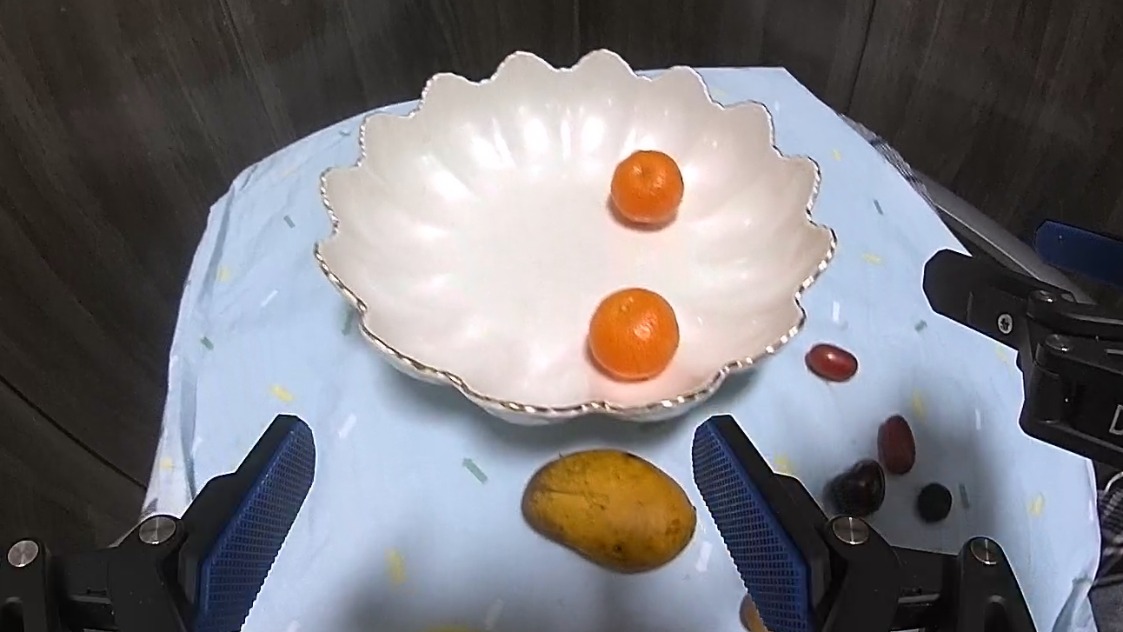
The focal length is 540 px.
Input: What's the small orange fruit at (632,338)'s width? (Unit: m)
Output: It's about 0.044 m across.
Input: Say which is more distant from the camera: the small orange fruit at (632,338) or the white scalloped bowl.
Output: The white scalloped bowl is farther.
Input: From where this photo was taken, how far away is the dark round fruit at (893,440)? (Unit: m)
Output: Roughly 0.210 m.
